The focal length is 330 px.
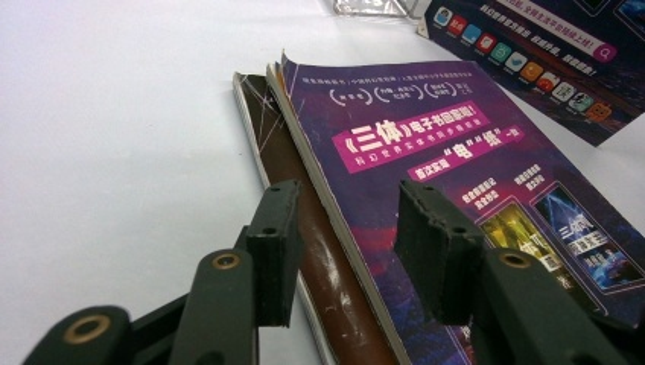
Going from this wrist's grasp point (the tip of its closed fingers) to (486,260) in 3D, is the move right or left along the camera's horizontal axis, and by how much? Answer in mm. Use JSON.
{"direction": "right", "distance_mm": 25}

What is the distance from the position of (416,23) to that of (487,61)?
0.259 ft

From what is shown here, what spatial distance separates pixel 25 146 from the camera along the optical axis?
5.72 inches

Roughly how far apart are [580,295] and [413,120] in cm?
12.7

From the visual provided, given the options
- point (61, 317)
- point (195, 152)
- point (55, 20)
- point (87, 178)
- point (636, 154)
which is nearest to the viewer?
point (61, 317)

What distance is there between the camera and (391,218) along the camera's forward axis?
0.157 meters

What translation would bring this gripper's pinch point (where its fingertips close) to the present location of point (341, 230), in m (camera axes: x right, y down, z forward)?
(-0.001, 0.014, 0.037)

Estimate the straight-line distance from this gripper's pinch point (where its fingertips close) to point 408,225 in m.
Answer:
0.025

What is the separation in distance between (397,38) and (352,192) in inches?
7.85

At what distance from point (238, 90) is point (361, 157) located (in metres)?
0.080

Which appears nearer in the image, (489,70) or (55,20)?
(55,20)

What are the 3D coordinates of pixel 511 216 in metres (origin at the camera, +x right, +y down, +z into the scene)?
(0.106, 0.019, 0.184)

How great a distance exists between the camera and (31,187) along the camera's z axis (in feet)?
0.446

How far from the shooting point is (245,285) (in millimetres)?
61

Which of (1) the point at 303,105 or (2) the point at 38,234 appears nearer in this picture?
(2) the point at 38,234

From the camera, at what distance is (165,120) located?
0.174 meters

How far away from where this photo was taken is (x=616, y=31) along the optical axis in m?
0.241

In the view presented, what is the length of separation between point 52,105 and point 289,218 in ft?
0.507

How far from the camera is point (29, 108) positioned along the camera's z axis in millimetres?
156

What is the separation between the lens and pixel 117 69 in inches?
7.30

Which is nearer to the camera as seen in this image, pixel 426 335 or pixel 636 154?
pixel 426 335

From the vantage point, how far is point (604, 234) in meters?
0.198

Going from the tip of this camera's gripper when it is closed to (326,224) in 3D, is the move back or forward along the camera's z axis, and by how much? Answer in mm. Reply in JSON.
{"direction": "forward", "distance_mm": 42}

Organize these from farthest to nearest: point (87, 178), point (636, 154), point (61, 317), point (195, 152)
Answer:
point (636, 154) → point (195, 152) → point (87, 178) → point (61, 317)

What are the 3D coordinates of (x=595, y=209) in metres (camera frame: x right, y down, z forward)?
(0.175, 0.017, 0.209)

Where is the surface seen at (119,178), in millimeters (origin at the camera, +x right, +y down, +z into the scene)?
(-92, -2, 149)

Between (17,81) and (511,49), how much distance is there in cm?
34.2
